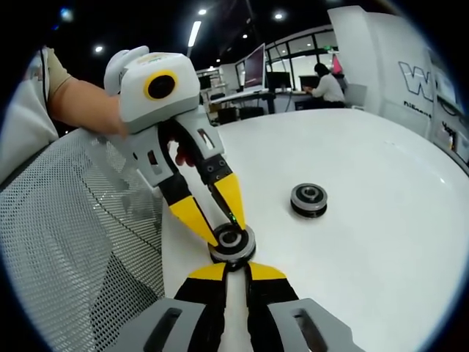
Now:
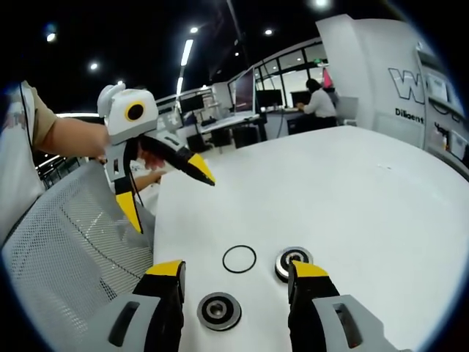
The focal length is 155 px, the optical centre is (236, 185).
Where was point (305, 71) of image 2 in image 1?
[314, 56]
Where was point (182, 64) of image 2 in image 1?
[189, 46]
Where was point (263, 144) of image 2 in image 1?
[271, 117]
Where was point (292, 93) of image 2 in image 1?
[300, 77]
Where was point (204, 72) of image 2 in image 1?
[214, 50]
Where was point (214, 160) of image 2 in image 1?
[223, 128]
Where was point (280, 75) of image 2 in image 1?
[289, 59]
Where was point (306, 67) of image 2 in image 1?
[316, 53]
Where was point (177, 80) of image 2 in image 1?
hidden
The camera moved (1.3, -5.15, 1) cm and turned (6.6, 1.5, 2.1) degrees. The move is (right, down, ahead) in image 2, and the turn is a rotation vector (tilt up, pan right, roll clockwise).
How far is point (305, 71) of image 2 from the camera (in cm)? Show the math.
In image 1: (314, 56)
Lens distortion: too large to triangulate
Depth by eye ≈ 252.2 cm
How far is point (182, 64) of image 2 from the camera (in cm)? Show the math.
In image 1: (189, 46)
Lens distortion: too large to triangulate
Depth by eye ≈ 248.9 cm
